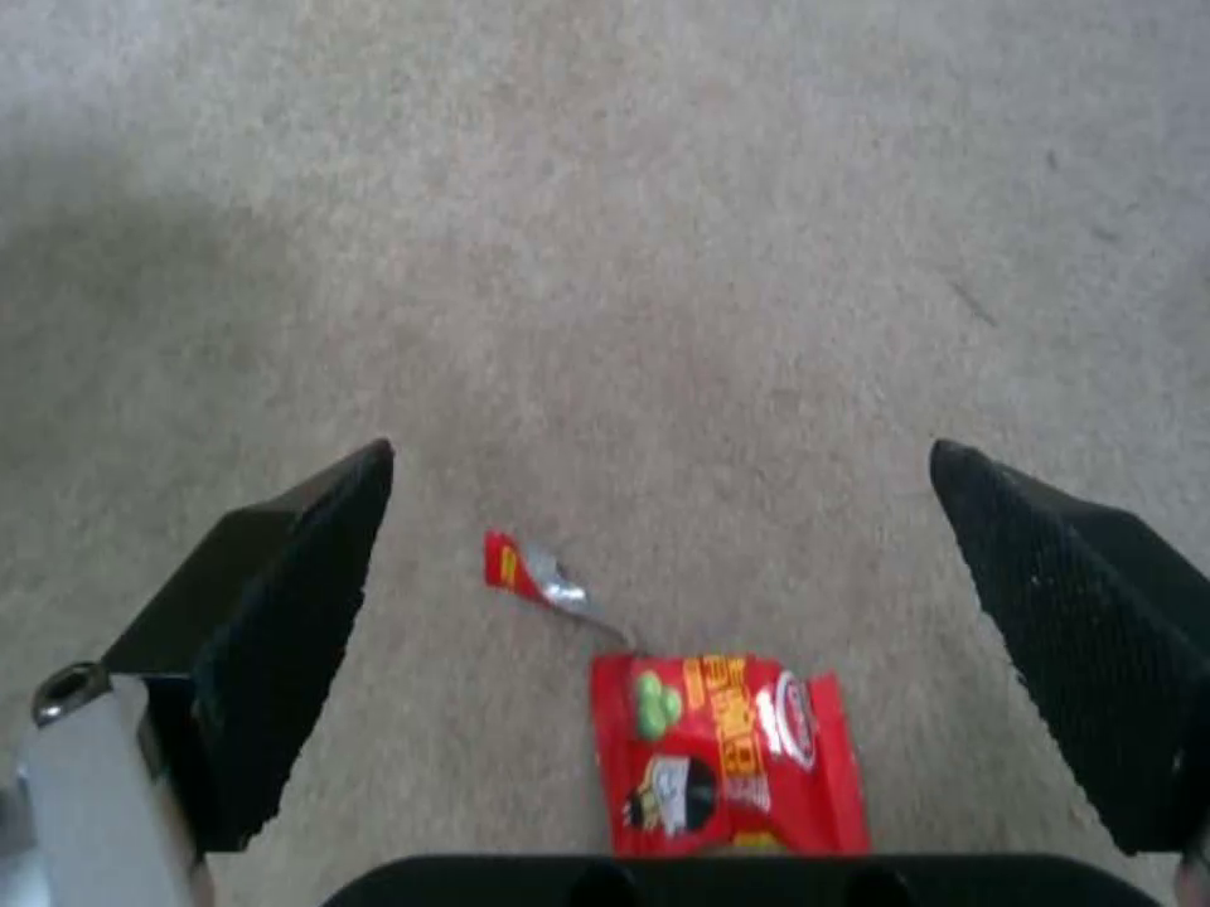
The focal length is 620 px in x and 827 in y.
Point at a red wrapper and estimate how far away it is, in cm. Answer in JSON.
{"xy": [725, 751], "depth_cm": 17.4}
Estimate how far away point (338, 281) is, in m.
0.26
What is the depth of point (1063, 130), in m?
0.27
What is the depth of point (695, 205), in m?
0.26
